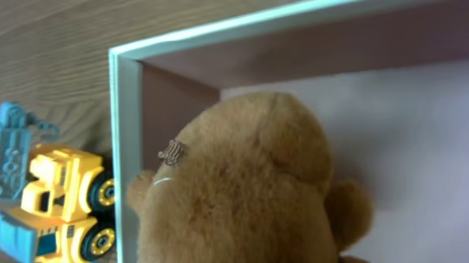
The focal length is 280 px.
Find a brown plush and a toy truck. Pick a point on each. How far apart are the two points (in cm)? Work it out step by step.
Brown plush: pixel (250, 220), depth: about 6.6 cm
Toy truck: pixel (56, 232), depth: about 20.0 cm
Offset in the image plane: about 14.2 cm
Depth offset = 20.0 - 6.6 = 13.4 cm
Total distance = sqrt(offset in the image plane^2 + depth offset^2) = sqrt(14.2^2 + 13.4^2) = 19.5 cm
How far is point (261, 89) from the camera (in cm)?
18.1
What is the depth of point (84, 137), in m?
0.257
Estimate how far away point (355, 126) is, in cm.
16.2
